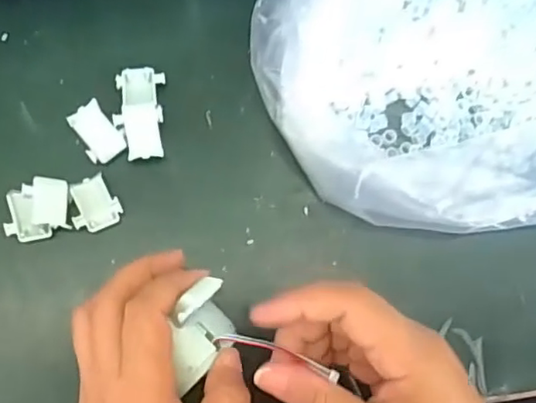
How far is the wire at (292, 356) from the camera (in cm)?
28.9
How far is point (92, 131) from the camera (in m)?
0.350
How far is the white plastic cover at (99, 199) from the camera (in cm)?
35.4
